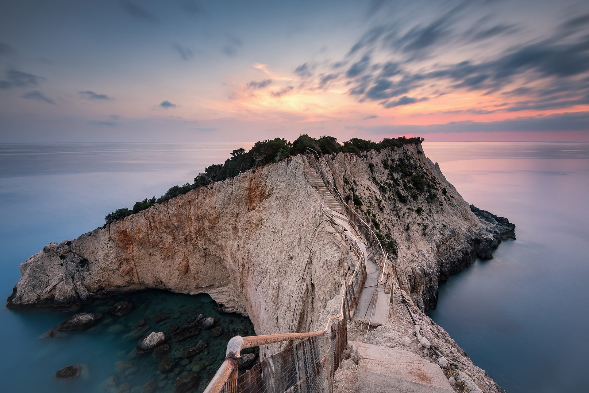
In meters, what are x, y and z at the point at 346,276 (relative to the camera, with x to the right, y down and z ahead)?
(2.05, 3.14, 9.34)

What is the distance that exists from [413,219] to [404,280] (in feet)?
33.4

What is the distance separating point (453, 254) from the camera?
26.9m

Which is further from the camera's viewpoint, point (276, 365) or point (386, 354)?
point (386, 354)

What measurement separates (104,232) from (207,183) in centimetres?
1134

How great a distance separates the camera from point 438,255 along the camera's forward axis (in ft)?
81.8

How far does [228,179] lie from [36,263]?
2038 centimetres

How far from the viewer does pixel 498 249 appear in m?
33.4

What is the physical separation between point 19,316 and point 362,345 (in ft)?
103

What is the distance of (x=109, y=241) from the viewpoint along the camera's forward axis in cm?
2281

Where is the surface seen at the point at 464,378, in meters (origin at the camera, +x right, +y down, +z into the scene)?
(3.88, 4.14, 5.37)

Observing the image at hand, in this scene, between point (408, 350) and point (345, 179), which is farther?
point (345, 179)

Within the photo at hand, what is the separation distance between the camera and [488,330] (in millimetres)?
20438

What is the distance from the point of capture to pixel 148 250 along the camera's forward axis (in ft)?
74.9

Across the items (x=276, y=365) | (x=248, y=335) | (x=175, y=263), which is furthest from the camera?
(x=175, y=263)

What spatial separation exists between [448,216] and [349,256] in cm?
2521

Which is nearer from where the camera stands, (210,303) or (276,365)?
(276,365)

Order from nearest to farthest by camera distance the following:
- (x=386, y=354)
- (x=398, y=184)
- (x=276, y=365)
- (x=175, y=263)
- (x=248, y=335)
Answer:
(x=276, y=365)
(x=386, y=354)
(x=248, y=335)
(x=175, y=263)
(x=398, y=184)

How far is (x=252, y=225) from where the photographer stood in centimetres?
1873

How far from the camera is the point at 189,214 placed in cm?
2158

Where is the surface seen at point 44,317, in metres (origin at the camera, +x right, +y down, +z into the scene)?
(-22.26, 10.80, 21.02)

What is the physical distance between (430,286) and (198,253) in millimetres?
21888

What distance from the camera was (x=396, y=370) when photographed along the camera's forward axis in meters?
5.14
